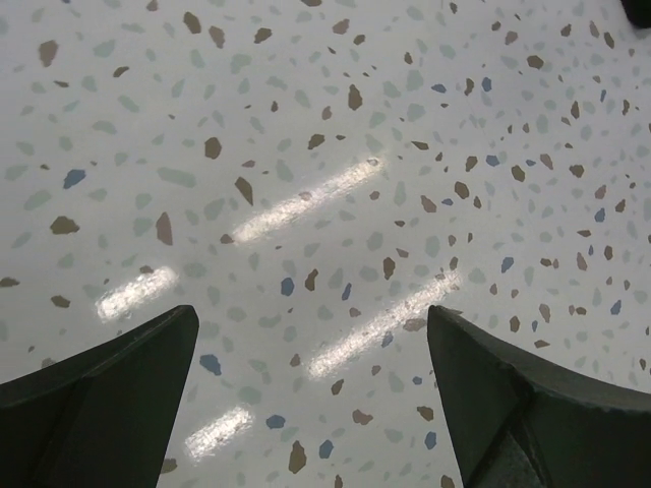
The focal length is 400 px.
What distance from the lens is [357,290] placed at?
1.187 feet

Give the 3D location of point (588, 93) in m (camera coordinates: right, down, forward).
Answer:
(0.292, -0.176, 0.446)

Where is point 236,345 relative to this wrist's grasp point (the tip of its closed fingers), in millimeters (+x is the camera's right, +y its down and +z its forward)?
(-72, 58, 184)

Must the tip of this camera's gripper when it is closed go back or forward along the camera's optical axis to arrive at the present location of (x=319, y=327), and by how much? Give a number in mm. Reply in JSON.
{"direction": "forward", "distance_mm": 202}

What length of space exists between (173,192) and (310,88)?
0.510ft

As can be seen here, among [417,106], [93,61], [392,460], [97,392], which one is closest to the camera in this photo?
[97,392]

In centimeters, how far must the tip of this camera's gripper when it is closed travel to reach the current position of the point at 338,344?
21.5

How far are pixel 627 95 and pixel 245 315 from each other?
1.634 ft

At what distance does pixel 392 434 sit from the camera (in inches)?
14.13

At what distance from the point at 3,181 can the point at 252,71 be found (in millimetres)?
216

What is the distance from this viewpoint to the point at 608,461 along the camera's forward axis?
5.5 centimetres

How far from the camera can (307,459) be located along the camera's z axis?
13.34 inches

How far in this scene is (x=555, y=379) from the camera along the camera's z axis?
0.263 ft

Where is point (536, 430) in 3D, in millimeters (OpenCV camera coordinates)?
(37, 33, 71)

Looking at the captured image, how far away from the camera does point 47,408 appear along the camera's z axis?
6.9 centimetres

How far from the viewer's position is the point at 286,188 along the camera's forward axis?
353mm

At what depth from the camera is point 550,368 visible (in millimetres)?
88

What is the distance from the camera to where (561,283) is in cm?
41.7

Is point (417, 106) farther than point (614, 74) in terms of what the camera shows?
No

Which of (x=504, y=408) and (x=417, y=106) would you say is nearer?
(x=504, y=408)

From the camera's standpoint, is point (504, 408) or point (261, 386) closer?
point (504, 408)

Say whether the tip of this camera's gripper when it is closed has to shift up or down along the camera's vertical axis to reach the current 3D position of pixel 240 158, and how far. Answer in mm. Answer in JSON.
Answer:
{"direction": "up", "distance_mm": 102}

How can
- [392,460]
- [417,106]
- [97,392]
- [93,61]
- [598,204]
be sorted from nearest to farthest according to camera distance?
[97,392]
[93,61]
[392,460]
[417,106]
[598,204]

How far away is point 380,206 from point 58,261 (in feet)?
0.892

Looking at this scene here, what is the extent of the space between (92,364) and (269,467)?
29.0 cm

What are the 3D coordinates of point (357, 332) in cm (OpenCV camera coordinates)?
(2.3, 7.7, 35.9)

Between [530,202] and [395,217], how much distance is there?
0.509ft
